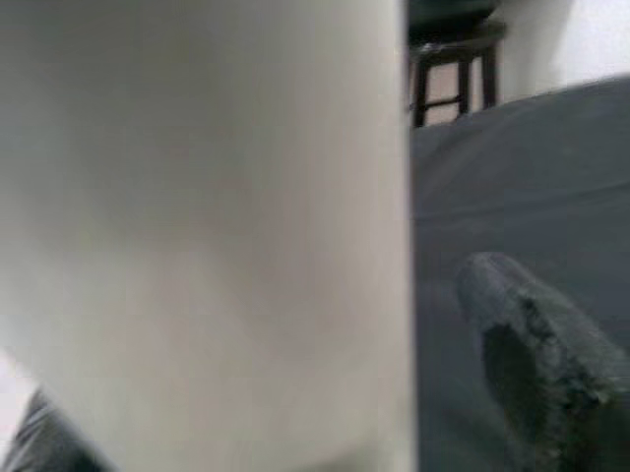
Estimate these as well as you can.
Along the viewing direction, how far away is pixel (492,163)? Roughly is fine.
In this image, the depth of pixel (492,163) is roughly 33 cm.
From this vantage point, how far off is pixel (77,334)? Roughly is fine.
Along the camera's viewing axis, pixel (77,334) is 5 cm out.
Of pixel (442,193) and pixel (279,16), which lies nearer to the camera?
Comparing pixel (442,193) and pixel (279,16), the smaller distance from the camera belongs to pixel (279,16).
